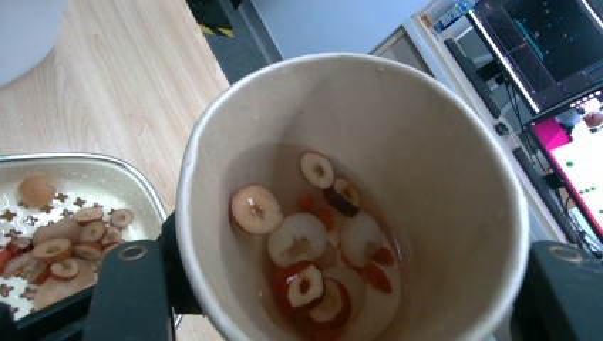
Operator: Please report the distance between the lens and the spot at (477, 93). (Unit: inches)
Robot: Around 54.7 inches
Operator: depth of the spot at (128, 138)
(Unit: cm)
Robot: Around 37.2 centimetres
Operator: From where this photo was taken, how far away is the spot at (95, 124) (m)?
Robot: Around 0.353 metres
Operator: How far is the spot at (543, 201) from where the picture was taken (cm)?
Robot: Around 125.7 centimetres
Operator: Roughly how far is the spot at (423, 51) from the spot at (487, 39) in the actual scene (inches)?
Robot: Around 18.8 inches
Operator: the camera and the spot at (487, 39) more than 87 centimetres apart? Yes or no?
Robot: Yes
